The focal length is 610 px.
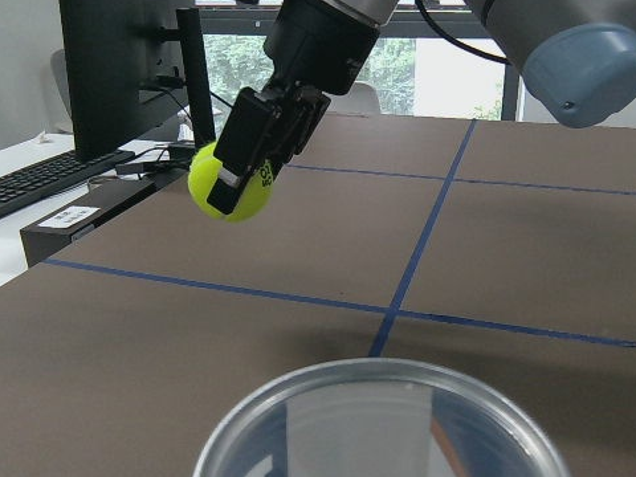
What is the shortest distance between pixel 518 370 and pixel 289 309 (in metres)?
0.22

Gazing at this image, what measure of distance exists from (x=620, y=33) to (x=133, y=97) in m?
0.83

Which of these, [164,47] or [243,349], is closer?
[243,349]

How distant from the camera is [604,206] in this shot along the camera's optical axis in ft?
2.66

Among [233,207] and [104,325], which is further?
[104,325]

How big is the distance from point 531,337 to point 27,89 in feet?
7.12

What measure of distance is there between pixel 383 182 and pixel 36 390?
0.57m

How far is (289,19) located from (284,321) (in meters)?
0.28

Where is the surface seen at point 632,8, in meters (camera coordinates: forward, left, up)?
(0.394, -0.209, 0.153)

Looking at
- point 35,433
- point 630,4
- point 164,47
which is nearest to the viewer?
point 630,4

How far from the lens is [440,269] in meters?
0.66

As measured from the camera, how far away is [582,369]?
0.49 meters

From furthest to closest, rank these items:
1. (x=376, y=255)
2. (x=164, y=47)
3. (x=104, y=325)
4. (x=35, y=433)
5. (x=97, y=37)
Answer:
(x=164, y=47) > (x=97, y=37) > (x=376, y=255) > (x=104, y=325) > (x=35, y=433)

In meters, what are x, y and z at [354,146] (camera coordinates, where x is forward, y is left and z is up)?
(1.093, -0.065, 0.165)

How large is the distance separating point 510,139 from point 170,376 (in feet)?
2.68

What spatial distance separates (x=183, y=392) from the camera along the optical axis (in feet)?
1.60

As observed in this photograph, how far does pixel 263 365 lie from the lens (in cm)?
51.7

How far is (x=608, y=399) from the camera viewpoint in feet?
1.50

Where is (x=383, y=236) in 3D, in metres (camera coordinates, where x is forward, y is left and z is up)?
(0.742, -0.080, 0.002)

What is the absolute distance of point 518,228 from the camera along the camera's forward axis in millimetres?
752

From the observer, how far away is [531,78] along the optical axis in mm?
413

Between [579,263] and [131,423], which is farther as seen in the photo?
[579,263]

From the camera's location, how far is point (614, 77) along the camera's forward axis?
380mm
